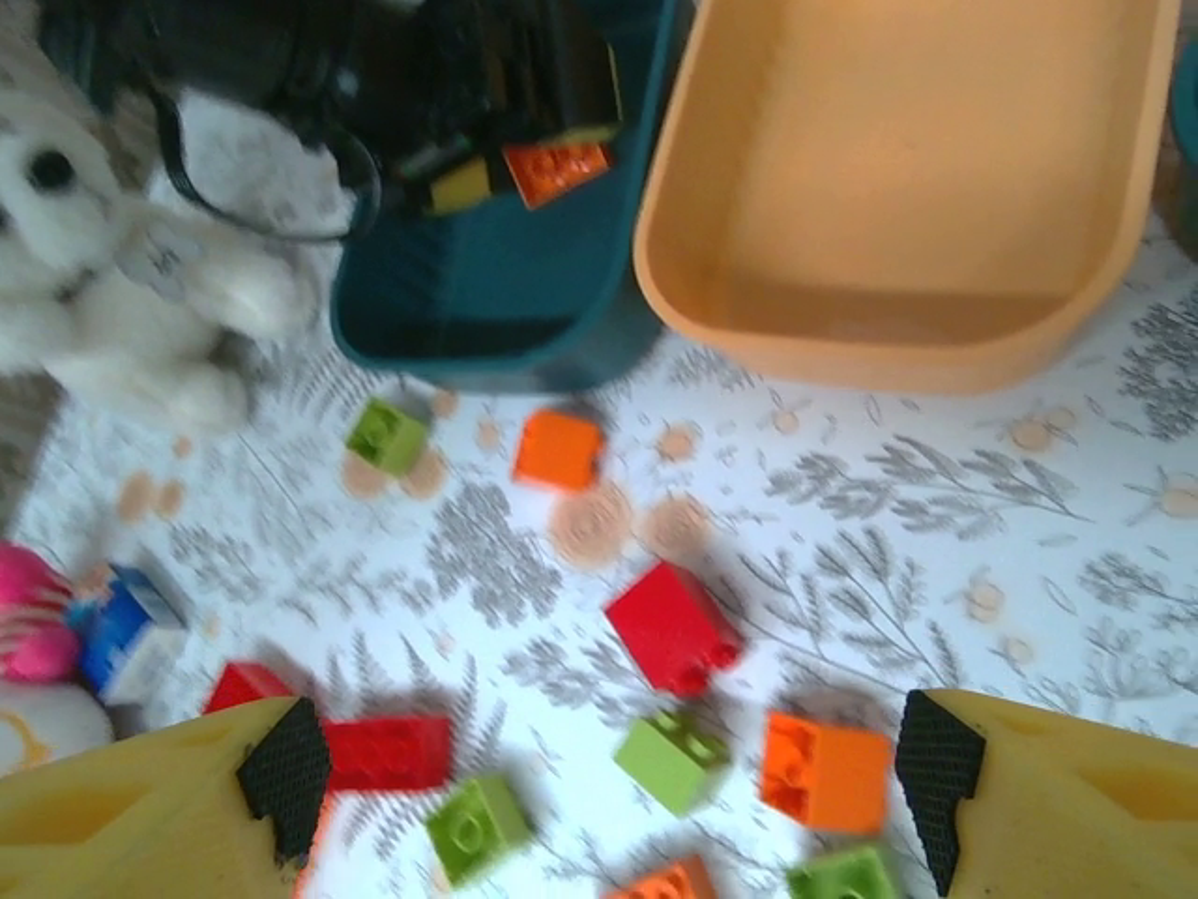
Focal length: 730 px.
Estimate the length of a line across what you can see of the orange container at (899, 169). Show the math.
Actual span ≈ 16.3 cm
Opposite edges: (644, 197), (1150, 197)
Span in pixels = 1150 − 644 = 506 px
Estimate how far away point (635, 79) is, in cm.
39.1
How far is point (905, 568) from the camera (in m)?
0.267
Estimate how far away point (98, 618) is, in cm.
43.0
